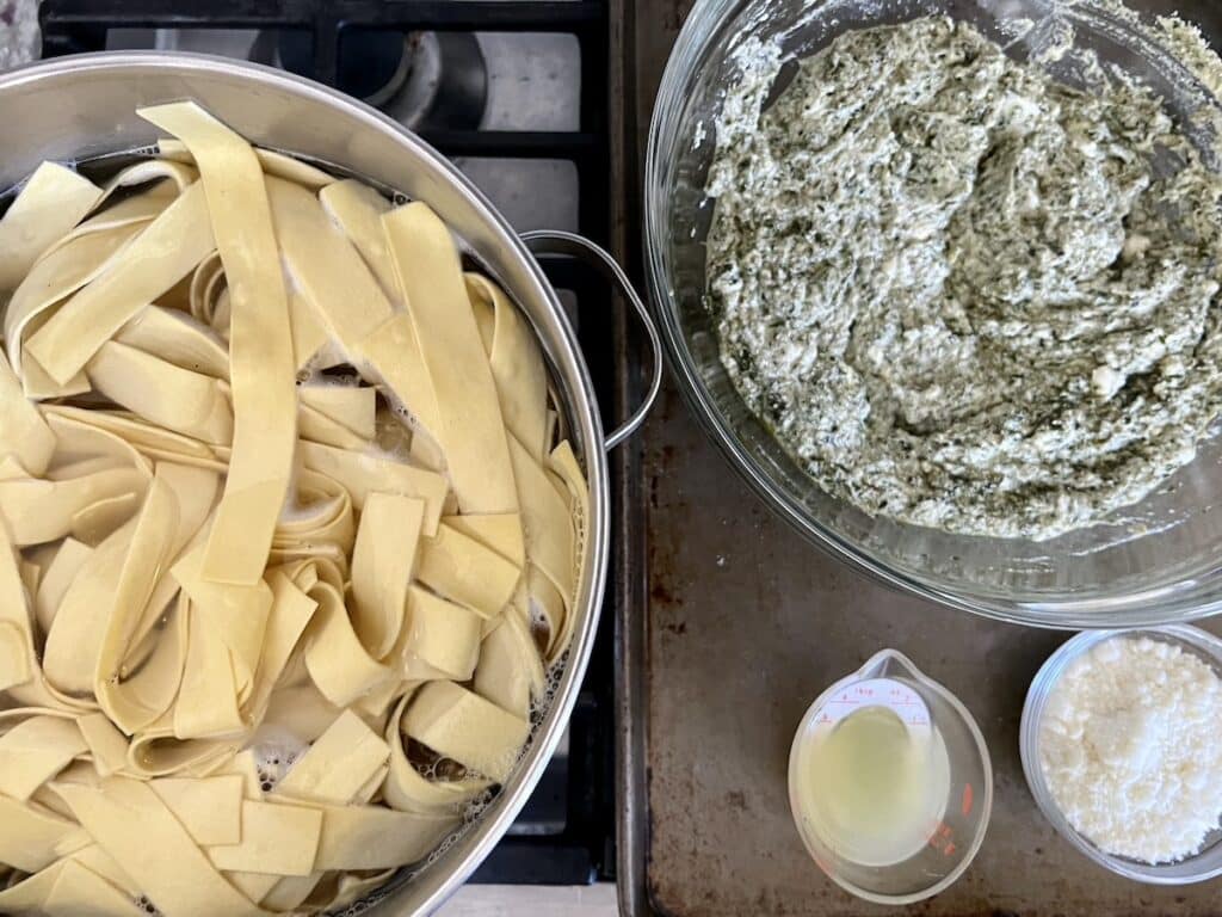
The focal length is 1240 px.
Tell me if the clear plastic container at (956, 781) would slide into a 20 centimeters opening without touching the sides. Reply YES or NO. YES
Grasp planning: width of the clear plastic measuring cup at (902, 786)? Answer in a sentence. In reality, the clear plastic measuring cup at (902, 786) is 8.3 centimeters wide.
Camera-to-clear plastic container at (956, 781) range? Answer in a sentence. The clear plastic container at (956, 781) is at a depth of 51.3 centimeters.
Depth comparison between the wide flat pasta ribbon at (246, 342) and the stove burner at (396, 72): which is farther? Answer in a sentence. Of the wide flat pasta ribbon at (246, 342) and the stove burner at (396, 72), the one with the larger depth is the stove burner.
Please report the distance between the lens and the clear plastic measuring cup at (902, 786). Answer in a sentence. Along the camera's viewing axis, the clear plastic measuring cup at (902, 786) is 51.2 centimeters out.
